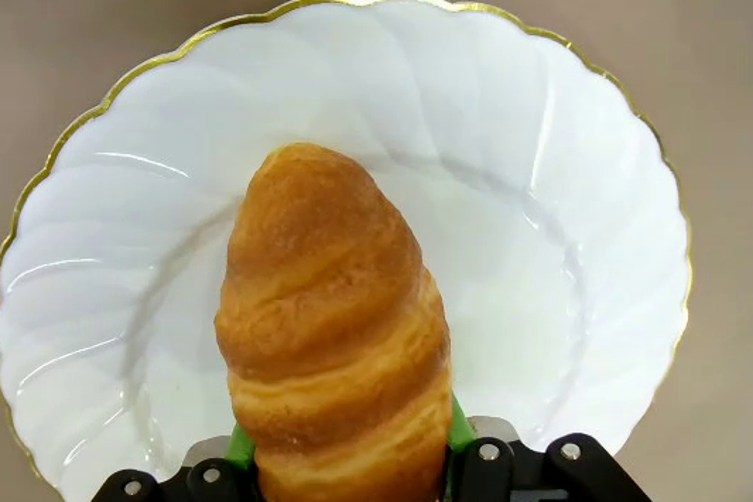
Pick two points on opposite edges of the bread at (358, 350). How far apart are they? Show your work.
Actual size ≈ 5.0 cm
Edges: (227, 380), (448, 331)
Size in pixels = √((448 - 227)² + (380 - 331)²) = 226 px
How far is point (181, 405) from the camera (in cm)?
14.1
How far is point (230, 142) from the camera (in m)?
0.107
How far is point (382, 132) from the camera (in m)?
0.111
